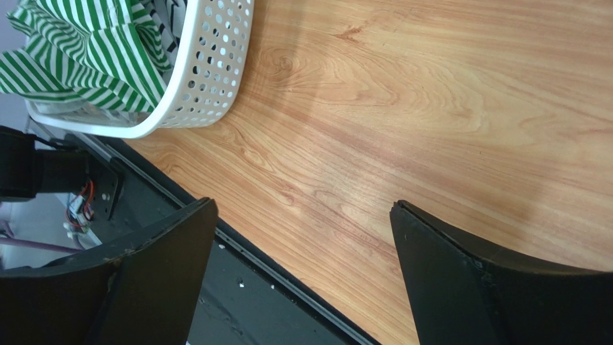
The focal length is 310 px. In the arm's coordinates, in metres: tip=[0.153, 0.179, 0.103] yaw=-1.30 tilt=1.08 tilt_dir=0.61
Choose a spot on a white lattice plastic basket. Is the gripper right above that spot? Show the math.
White lattice plastic basket: at (201, 92)
Spot straight below the gripper: (372, 204)
Offset right in the picture ≈ -0.122 m
Offset up in the picture ≈ 0.093 m
Picture right, in the arm's axes = (cos(yaw), sin(yaw)) = (cos(-1.30), sin(-1.30)) = (0.267, -0.964)
Picture up, in the arm's axes = (-sin(yaw), cos(yaw)) = (0.964, 0.267)
Move = offset right * picture right + offset up * picture up = -0.122 * (0.267, -0.964) + 0.093 * (0.964, 0.267) = (0.057, 0.142) m
Target = tip + move = (0.153, 0.179) + (0.057, 0.142) = (0.210, 0.321) m
Distance to move = sqrt(0.057^2 + 0.142^2) = 0.153 m
Lined up (within 0.02 m)? 0.153 >= 0.02, so no
